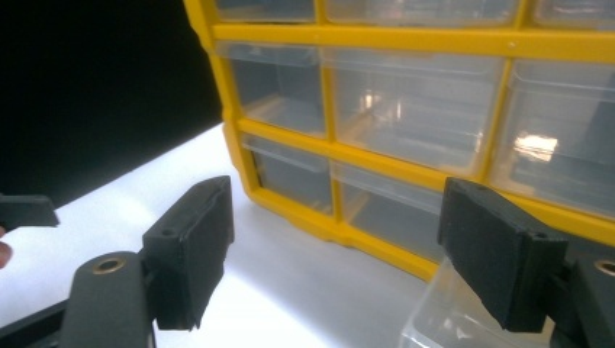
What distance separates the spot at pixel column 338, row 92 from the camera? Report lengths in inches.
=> 9.7 in
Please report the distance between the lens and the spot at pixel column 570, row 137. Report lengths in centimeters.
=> 16.2 cm
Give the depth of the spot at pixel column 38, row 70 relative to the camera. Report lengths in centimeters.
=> 40.6 cm
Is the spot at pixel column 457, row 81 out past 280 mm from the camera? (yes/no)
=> no
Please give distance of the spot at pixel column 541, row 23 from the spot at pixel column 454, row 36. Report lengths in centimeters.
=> 3.8 cm
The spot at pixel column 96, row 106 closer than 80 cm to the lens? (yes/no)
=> yes
